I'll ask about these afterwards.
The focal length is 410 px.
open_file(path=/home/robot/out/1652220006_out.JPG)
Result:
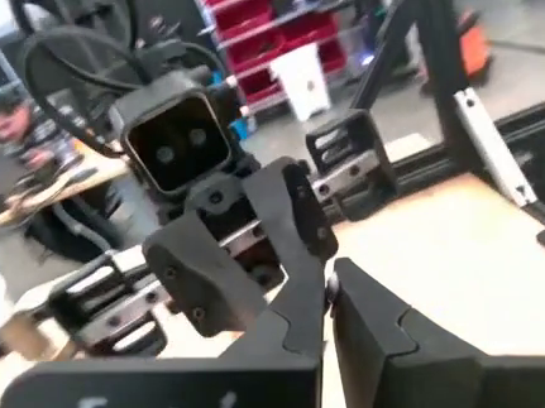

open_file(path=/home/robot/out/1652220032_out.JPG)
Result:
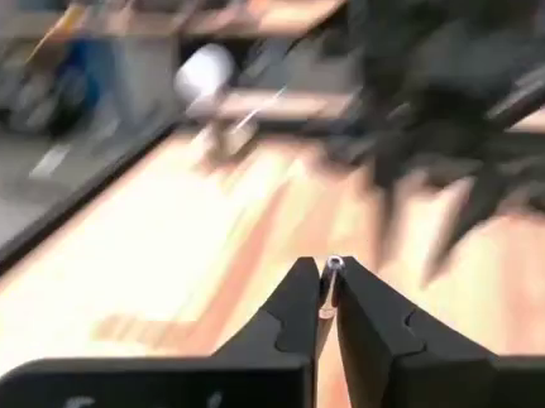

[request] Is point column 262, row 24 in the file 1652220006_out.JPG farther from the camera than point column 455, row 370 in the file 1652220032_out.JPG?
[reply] yes
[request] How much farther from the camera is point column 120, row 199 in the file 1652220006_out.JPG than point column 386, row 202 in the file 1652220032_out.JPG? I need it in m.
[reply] 1.962 metres
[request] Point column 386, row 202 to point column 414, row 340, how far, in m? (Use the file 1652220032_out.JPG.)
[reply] approximately 0.210 metres
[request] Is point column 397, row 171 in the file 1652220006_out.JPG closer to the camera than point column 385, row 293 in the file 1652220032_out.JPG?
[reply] no
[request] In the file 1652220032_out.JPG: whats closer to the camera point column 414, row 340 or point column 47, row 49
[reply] point column 414, row 340
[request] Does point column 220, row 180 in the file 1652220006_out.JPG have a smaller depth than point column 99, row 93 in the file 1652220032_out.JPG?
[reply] yes
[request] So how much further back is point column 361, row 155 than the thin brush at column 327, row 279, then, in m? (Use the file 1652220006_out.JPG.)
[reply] approximately 0.127 metres
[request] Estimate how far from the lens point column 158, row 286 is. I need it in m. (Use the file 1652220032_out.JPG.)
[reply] approximately 0.439 metres
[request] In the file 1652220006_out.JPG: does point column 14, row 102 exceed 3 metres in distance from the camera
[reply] no
